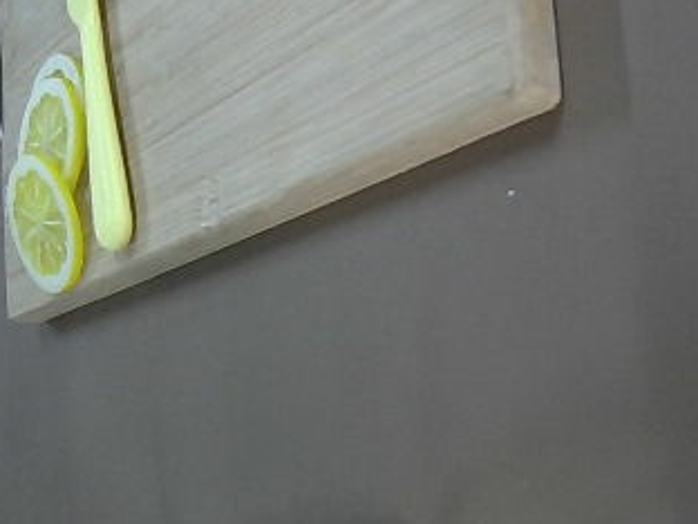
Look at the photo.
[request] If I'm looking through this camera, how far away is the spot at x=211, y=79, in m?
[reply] 0.361 m, roughly.
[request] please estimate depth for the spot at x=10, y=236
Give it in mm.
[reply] Approximately 497 mm.
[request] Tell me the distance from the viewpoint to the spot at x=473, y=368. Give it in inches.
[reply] Somewhere near 10.8 in.
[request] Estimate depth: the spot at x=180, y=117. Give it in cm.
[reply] 37.7 cm from the camera.
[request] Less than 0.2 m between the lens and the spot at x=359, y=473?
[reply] nope
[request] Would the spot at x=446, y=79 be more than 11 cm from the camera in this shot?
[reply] yep
